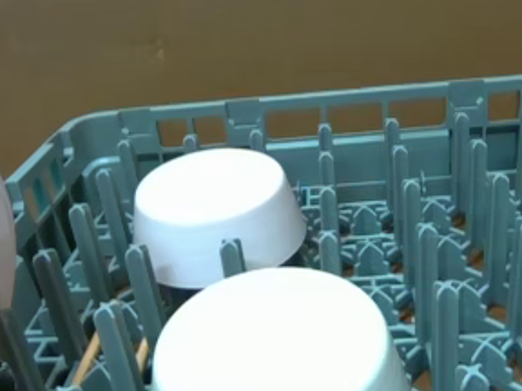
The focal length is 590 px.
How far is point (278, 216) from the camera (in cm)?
36.3
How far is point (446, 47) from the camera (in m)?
0.580
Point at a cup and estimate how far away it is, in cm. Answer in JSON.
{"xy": [280, 390], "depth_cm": 21.3}
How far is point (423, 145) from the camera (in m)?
0.499
